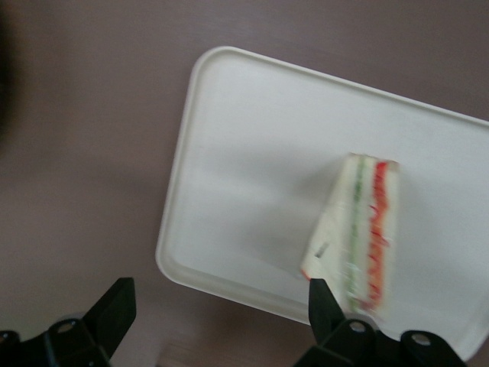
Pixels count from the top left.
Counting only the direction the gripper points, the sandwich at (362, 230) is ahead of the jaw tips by 0.084 meters.
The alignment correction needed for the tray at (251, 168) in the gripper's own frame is 0.018 meters to the right and 0.047 meters up.
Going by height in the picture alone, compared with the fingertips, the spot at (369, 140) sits higher.
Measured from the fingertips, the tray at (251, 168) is 0.165 meters away.
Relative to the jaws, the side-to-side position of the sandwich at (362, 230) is 0.109 meters to the right.
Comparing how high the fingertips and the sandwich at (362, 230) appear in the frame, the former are lower.
